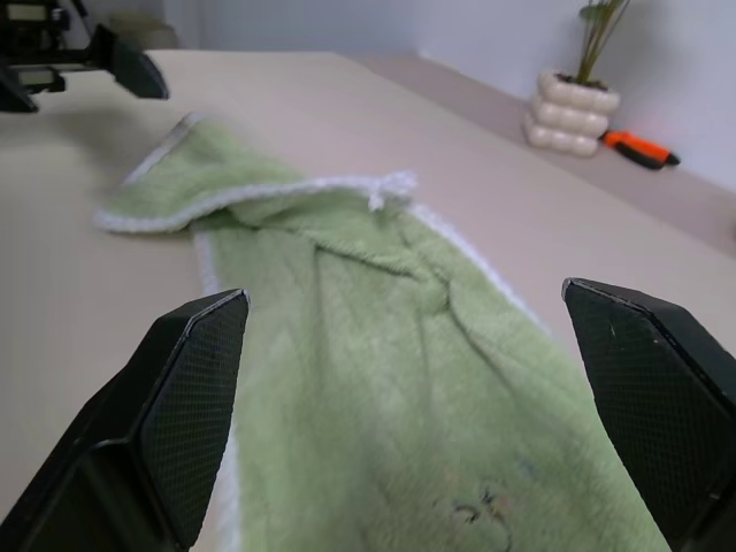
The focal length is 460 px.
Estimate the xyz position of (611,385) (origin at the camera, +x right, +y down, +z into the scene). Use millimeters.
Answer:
(45, 20, 83)

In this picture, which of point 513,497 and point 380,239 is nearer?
point 513,497

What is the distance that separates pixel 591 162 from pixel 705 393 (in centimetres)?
56.7

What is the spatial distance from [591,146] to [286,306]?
0.474 metres

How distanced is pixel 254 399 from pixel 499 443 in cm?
11.3

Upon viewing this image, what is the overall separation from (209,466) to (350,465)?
0.398ft

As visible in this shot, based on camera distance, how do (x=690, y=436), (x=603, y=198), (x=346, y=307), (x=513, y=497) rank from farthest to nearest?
1. (x=603, y=198)
2. (x=346, y=307)
3. (x=513, y=497)
4. (x=690, y=436)

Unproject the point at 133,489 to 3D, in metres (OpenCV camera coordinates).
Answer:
(-0.030, 0.028, 0.058)

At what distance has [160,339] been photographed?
0.070 metres

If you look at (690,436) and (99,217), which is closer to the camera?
(690,436)

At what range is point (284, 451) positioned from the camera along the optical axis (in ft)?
0.622

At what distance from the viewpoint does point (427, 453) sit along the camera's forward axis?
0.194 metres

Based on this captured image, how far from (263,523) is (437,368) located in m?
0.109

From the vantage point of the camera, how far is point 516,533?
0.173 metres

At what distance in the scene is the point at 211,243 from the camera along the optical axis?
0.291 m

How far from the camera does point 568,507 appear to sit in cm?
18.5

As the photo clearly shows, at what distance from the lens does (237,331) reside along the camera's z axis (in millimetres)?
95

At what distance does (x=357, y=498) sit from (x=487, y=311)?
143mm

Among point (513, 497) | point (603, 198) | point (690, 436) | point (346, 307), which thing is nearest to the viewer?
point (690, 436)

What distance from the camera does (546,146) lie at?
0.562 metres

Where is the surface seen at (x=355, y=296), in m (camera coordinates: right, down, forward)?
(-0.006, 0.013, 0.271)

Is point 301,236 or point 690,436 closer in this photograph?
point 690,436

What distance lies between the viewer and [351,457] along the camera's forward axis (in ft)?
0.620
